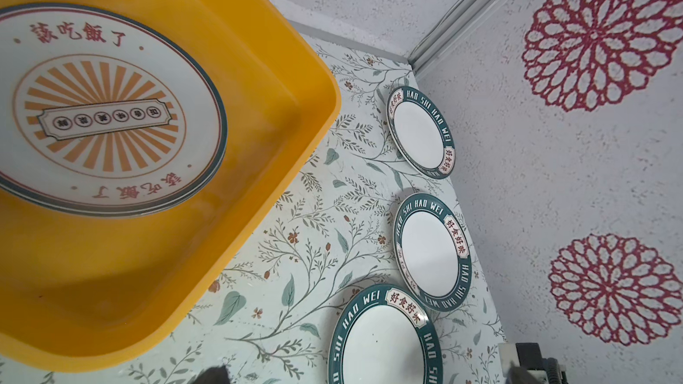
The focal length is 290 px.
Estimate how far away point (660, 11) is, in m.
0.400
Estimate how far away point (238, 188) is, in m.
0.322
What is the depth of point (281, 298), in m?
0.320
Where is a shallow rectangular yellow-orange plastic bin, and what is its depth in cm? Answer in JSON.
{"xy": [86, 288], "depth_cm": 22.8}
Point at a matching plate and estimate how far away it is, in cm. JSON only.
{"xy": [418, 124], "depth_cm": 57.1}
